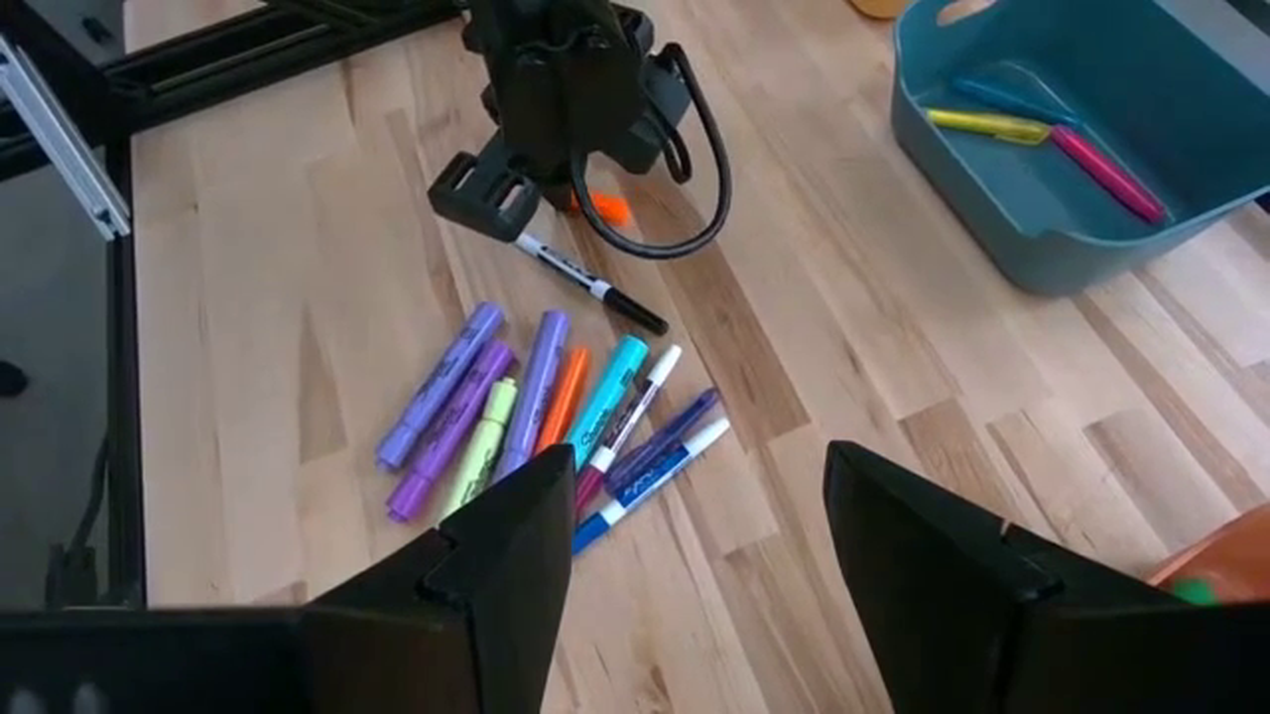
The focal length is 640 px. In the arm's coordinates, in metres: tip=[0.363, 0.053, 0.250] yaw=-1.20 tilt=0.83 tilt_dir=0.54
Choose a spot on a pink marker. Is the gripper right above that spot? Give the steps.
Pink marker: pixel (1112, 171)
Going straight down, the gripper lands at: (752, 606)
Gap right in the picture: about 0.248 m
Gap up in the picture: about 0.260 m
Picture right, in the arm's axes = (cos(yaw), sin(yaw)) = (cos(-1.20), sin(-1.20)) = (0.362, -0.932)
Picture up, in the arm's axes = (-sin(yaw), cos(yaw)) = (0.932, 0.362)
Move = gap right * picture right + gap up * picture up = 0.248 * (0.362, -0.932) + 0.260 * (0.932, 0.362) = (0.332, -0.137) m
Goal = tip + move = (0.363, 0.053) + (0.332, -0.137) = (0.695, -0.084) m
Distance to move = sqrt(0.332^2 + (-0.137)^2) = 0.359 m
Lined up (within 0.02 m)? 0.359 >= 0.02, so no
